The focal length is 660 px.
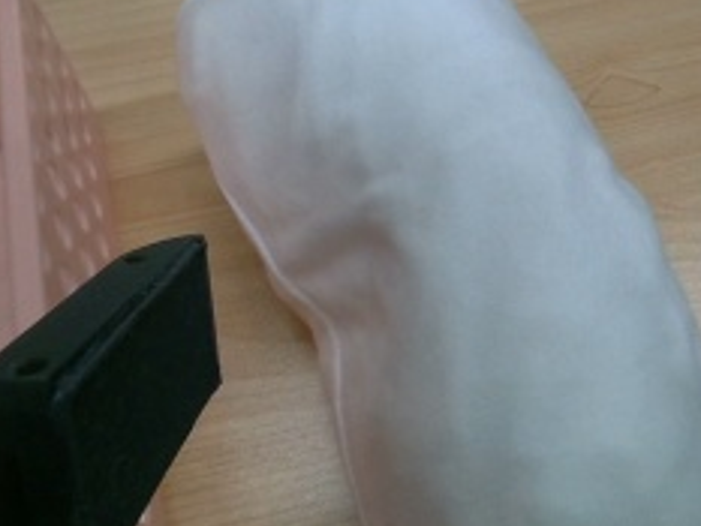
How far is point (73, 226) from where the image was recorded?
0.575ft

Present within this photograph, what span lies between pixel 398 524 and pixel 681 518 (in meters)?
0.052

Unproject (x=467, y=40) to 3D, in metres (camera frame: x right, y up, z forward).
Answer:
(0.027, 0.051, 0.145)

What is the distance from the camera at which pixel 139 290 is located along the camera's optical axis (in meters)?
0.082

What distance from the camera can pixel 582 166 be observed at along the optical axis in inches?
4.83

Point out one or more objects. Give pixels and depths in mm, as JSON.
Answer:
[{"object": "white cloth", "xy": [473, 275], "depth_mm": 116}]

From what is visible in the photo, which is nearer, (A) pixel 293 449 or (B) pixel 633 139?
(A) pixel 293 449

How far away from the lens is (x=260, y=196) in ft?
0.572

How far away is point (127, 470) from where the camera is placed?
7.7 cm

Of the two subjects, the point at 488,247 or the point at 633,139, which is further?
the point at 633,139

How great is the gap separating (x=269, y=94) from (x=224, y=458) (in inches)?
3.96

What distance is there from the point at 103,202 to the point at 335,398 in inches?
4.20

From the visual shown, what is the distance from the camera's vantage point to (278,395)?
19.7cm

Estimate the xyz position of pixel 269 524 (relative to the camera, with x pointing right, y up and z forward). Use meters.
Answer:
(-0.021, -0.069, 0.181)

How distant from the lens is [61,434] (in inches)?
2.59

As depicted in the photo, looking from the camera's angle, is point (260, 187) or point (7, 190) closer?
point (7, 190)

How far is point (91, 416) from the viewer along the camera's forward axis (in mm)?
69

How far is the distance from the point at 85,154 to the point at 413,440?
0.147 meters
